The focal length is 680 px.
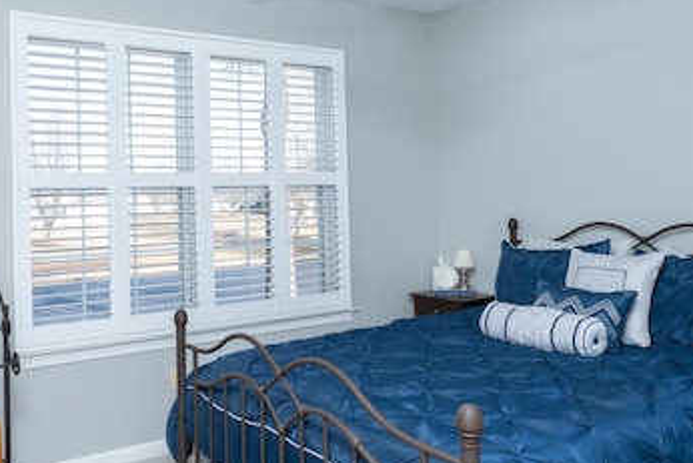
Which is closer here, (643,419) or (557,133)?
(643,419)

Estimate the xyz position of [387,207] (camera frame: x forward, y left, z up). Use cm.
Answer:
(461, -27, 17)

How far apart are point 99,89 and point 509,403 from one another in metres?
2.55

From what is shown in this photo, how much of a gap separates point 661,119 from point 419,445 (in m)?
2.58

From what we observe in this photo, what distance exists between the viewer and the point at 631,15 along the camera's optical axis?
3647 mm

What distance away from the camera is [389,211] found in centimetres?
462

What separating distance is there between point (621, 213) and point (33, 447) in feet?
10.7

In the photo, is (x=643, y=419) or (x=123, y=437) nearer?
(x=643, y=419)

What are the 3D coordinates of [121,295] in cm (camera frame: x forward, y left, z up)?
(358, 119, -33)

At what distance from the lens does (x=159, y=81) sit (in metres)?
3.69

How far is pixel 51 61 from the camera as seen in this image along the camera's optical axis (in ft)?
11.0

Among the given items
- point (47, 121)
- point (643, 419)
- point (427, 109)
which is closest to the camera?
point (643, 419)

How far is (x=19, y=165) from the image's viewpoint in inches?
129

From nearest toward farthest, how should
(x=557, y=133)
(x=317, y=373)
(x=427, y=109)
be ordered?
(x=317, y=373)
(x=557, y=133)
(x=427, y=109)

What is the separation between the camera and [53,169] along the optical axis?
339 centimetres

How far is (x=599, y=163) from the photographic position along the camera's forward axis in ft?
12.6

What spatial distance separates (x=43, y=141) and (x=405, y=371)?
2123 millimetres

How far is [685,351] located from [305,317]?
7.02 feet

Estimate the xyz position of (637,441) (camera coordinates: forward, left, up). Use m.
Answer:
(2.00, -0.82, -0.59)

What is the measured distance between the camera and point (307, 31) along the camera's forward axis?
4.25 metres

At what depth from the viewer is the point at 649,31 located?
357cm

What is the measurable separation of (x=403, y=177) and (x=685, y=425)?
2.78 meters
